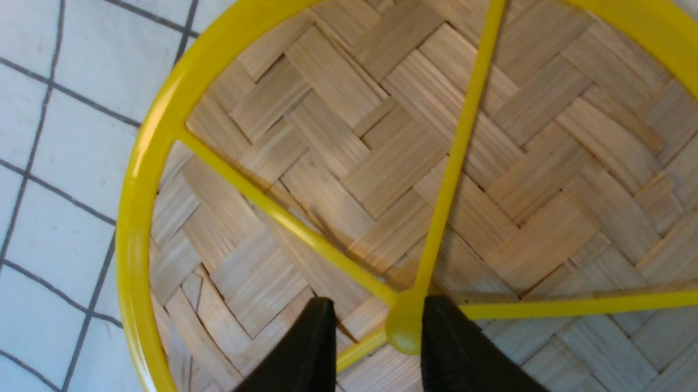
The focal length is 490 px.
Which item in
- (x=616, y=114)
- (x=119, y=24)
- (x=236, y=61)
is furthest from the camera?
(x=119, y=24)

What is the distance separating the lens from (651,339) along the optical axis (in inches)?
5.54

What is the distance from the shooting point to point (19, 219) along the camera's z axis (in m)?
0.21

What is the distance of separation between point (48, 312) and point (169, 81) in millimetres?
116

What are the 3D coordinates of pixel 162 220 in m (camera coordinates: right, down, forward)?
(-0.070, 0.006, 0.177)

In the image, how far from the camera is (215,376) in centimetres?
17.2

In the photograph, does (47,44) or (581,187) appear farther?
(47,44)

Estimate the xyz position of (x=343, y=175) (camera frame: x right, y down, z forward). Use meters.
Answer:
(-0.005, -0.009, 0.149)

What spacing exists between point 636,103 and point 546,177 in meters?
0.03

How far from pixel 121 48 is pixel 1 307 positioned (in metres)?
0.13

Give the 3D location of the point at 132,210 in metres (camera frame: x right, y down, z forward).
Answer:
(-0.083, 0.002, 0.181)

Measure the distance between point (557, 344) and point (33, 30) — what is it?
0.726 feet

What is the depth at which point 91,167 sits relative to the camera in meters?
0.20

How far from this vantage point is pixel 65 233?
20.2cm

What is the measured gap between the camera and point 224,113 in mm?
164

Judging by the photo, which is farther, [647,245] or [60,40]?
[60,40]

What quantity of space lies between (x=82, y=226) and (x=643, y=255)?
0.20 meters

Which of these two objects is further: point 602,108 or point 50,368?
point 50,368

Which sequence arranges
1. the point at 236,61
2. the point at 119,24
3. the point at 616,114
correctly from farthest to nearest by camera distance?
1. the point at 119,24
2. the point at 236,61
3. the point at 616,114

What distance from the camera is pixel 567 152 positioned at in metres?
0.14

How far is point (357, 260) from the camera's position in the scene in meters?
0.15

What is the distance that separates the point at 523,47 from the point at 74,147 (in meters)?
0.17

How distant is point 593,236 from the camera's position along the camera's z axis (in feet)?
0.45
